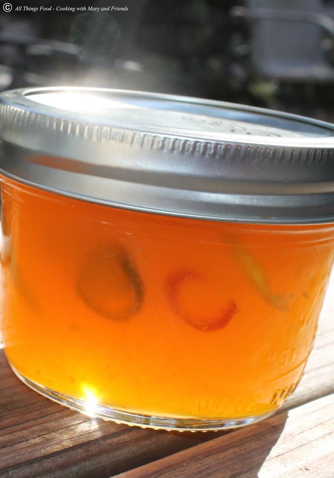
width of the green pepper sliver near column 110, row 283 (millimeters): 16
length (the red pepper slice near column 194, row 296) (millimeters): 18
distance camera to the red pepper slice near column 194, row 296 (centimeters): 22
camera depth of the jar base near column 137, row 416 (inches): 9
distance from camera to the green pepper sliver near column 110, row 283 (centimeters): 22
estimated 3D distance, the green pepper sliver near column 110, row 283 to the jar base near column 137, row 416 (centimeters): 4
